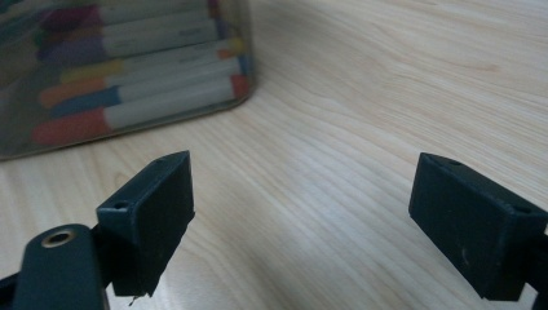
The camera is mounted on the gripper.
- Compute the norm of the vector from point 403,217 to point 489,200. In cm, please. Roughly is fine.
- 7 cm
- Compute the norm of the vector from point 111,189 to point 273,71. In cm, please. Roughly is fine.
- 13 cm
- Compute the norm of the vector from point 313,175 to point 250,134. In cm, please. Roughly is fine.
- 5 cm
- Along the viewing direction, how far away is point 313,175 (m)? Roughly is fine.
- 0.15 m
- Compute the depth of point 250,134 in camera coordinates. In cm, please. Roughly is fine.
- 17 cm
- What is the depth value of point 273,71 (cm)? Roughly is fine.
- 21 cm
